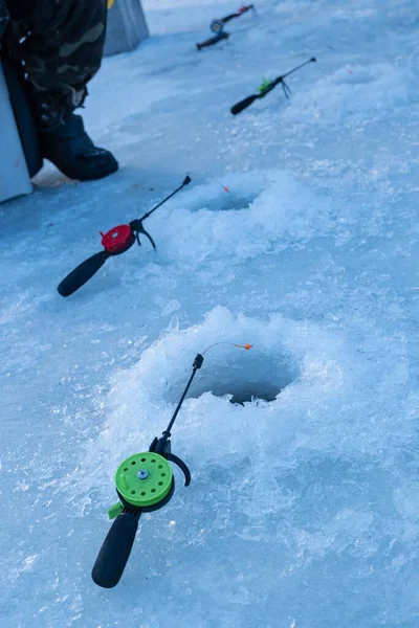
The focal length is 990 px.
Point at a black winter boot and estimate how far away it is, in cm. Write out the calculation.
Position in the image: (69, 137)
Edge pixels: (35, 90), (96, 178)
Apparent span = √((96 - 35)² + (178 - 90)²) = 107 px
Physical span ≈ 23.6 cm
Distance = focal length × physical span / apparent span = 990 × 23.6 / 107 = 218.4 cm
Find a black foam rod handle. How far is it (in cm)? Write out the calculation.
Position in the image: (115, 551)
Edge pixels: (102, 585), (130, 513)
Apparent span = √((130 - 102)² + (585 - 513)²) = 77 px
Physical span ≈ 9.0 cm
Distance = focal length × physical span / apparent span = 990 × 9.0 / 77 = 115.7 cm
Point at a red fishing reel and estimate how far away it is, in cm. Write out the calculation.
Position in the image: (111, 248)
Edge pixels: (59, 292), (190, 181)
Apparent span = √((190 - 59)² + (292 - 181)²) = 172 px
Physical span ≈ 29.9 cm
Distance = focal length × physical span / apparent span = 990 × 29.9 / 172 = 172.1 cm
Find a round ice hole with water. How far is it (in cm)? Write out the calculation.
Position in the image: (243, 377)
Edge pixels: (170, 390), (298, 369)
Apparent span = √((298 - 170)² + (390 - 369)²) = 130 px
Physical span ≈ 19.0 cm
Distance = focal length × physical span / apparent span = 990 × 19.0 / 130 = 144.7 cm
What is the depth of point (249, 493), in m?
1.229
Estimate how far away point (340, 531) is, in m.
1.174
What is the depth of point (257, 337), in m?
1.475
